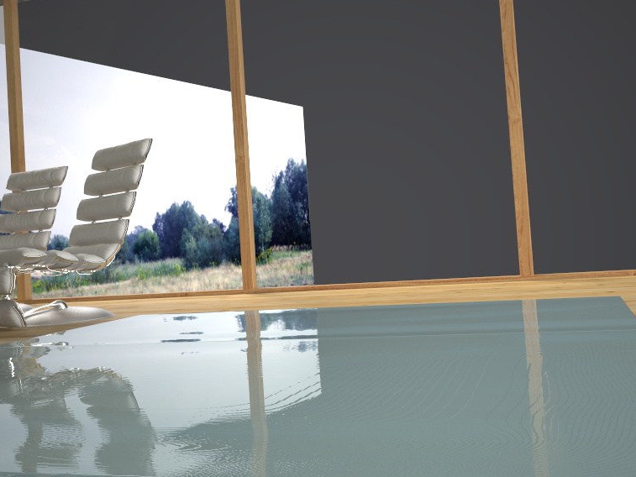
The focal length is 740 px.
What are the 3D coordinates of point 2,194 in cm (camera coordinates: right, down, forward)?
(-868, -122, 2078)

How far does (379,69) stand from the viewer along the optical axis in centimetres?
489

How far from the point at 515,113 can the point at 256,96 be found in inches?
69.8

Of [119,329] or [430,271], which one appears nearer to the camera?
[119,329]

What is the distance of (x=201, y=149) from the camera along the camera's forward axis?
17.4ft

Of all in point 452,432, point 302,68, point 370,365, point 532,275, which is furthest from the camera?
point 302,68

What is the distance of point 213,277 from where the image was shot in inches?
209

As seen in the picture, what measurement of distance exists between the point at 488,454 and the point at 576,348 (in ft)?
3.21

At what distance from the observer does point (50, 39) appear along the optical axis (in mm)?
5706

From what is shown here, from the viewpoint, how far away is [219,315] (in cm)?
369

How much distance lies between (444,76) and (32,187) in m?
2.98

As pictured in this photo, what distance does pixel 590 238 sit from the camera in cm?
449

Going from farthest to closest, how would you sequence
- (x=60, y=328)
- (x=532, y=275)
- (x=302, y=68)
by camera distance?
(x=302, y=68)
(x=532, y=275)
(x=60, y=328)

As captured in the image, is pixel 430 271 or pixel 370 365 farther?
pixel 430 271

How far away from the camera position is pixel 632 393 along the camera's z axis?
1.41m

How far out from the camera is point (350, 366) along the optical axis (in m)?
1.95

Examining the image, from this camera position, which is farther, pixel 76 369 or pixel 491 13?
pixel 491 13

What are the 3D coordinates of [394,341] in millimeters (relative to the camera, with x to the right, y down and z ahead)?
(241, 323, 2349)

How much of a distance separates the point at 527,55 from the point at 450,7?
0.59 metres

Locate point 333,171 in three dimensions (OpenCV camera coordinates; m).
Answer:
(0.11, -0.45, 5.00)

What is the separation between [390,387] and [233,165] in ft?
12.4

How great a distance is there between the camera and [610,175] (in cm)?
444

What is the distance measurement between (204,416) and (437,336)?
1.09 m
